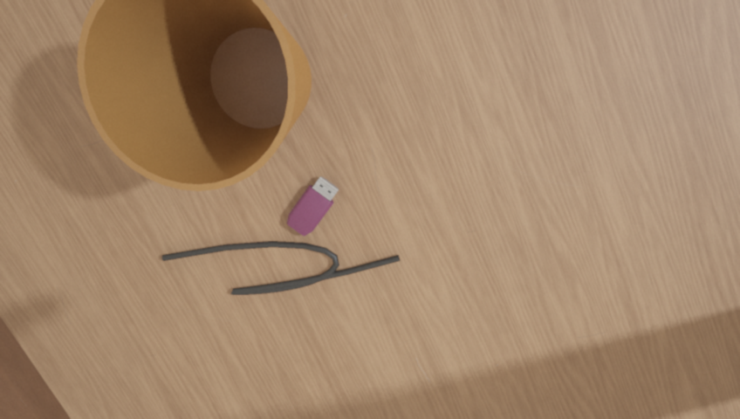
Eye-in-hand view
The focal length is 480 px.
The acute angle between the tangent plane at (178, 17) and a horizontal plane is 82 deg.
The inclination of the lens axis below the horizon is 74 deg.
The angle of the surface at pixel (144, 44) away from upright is 8 deg.
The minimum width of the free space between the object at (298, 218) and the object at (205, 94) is 0.036 m.
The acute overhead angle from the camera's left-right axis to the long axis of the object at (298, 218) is 54 deg.
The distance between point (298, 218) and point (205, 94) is 0.093 m.
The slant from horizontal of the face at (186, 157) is 82 deg.
